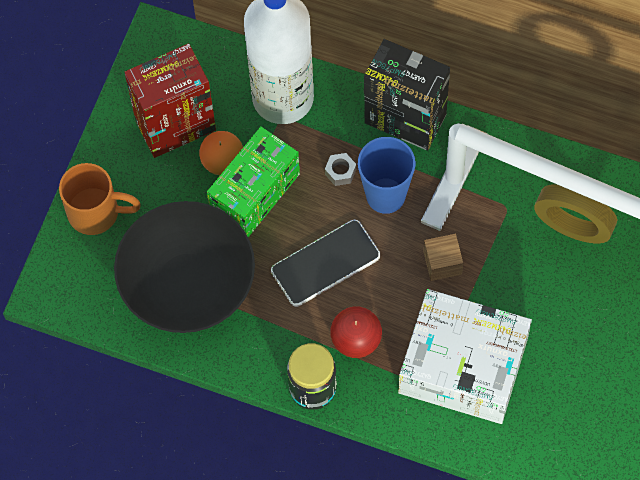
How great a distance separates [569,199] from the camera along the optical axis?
2.963 meters

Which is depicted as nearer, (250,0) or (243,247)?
(243,247)

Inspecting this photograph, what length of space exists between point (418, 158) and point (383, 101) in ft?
0.392

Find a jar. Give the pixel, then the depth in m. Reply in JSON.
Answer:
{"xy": [312, 376], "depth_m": 2.917}

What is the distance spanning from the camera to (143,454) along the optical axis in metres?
3.963

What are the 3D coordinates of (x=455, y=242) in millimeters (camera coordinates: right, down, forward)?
(185, 3, 3046)

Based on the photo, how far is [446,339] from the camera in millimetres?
2955

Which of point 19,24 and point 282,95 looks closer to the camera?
point 282,95

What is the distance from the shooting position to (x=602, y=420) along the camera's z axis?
2.996m

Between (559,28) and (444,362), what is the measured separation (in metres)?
0.583

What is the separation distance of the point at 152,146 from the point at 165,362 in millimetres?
307

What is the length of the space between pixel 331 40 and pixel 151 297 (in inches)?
26.49

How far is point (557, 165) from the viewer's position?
2.947m

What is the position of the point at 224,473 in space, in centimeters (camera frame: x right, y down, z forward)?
(-16.9, 41.3, 394.7)

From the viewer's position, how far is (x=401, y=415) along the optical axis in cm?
300.4

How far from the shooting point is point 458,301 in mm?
2974

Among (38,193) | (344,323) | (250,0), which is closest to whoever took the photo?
(344,323)

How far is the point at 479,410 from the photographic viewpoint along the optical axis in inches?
116.95
